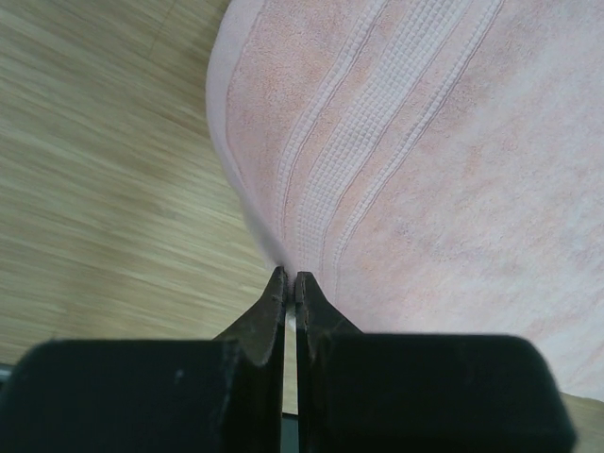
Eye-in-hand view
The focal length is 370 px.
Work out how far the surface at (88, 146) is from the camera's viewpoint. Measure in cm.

20.1 cm

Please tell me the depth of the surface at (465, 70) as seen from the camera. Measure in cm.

22.9 cm

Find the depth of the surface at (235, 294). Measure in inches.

10.7 in

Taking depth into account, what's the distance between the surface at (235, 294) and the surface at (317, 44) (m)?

0.174 m

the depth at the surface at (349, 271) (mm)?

289 mm

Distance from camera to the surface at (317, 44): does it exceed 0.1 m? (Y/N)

Y

